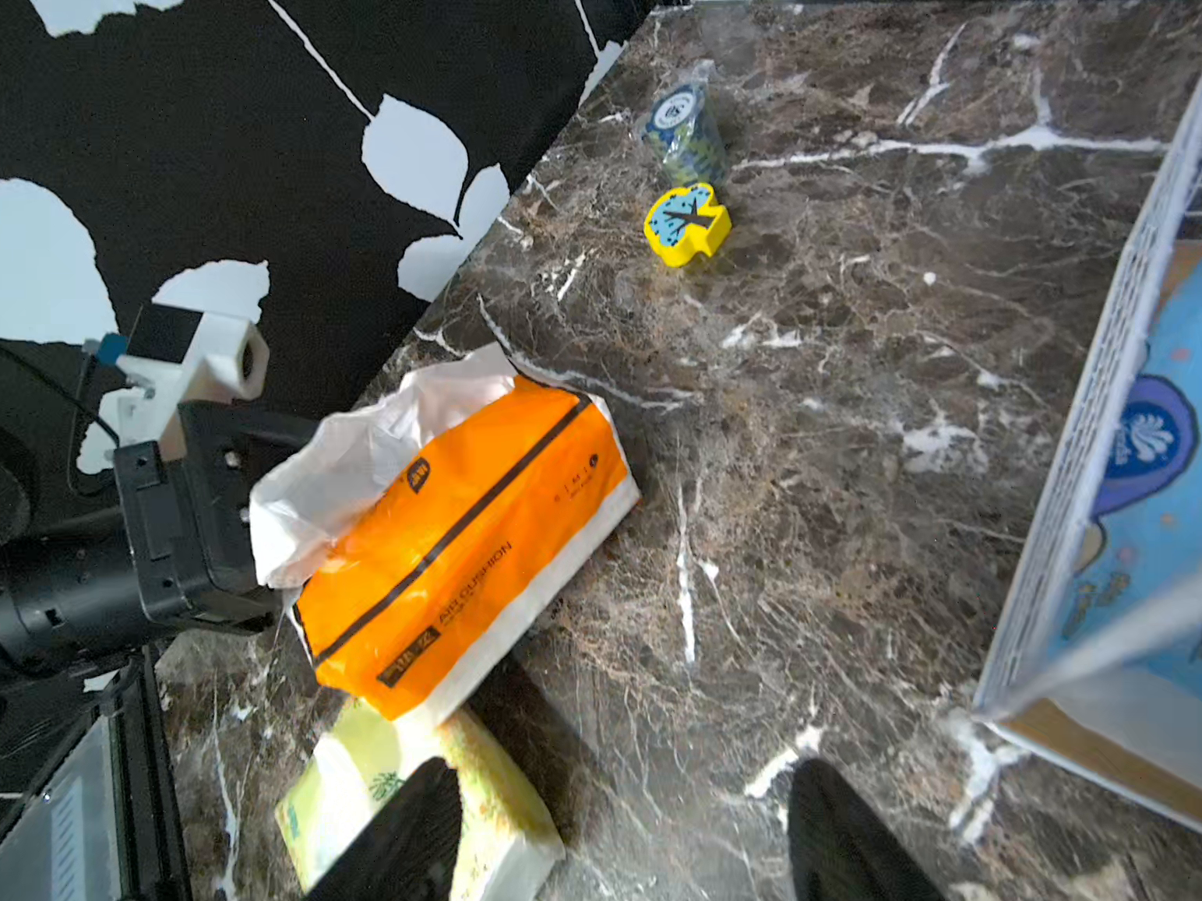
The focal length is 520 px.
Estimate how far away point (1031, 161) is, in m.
0.258
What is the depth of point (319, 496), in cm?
19.5
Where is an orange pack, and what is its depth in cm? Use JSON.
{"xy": [429, 589], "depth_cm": 20.6}
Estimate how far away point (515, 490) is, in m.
0.221
